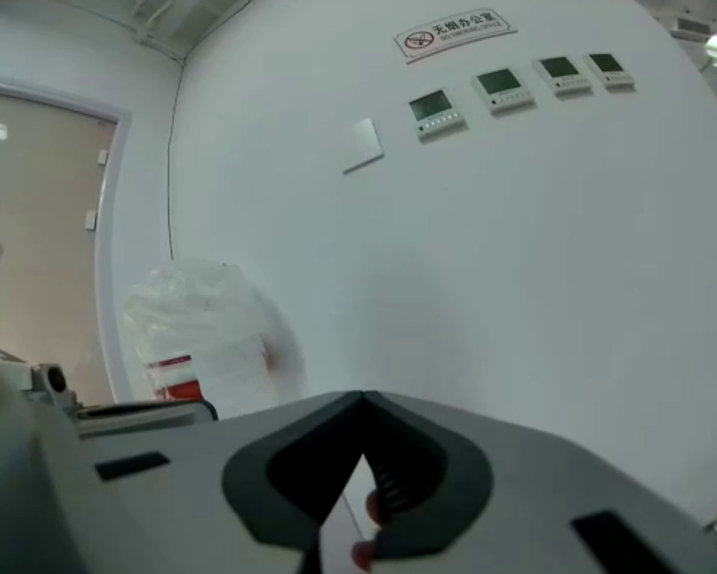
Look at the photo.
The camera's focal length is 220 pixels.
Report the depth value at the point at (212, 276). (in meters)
0.331
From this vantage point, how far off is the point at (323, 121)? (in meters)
0.408
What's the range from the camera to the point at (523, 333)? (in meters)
0.284
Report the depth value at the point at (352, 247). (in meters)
0.395
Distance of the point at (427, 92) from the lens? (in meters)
0.311
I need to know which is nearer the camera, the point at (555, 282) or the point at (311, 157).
point at (555, 282)
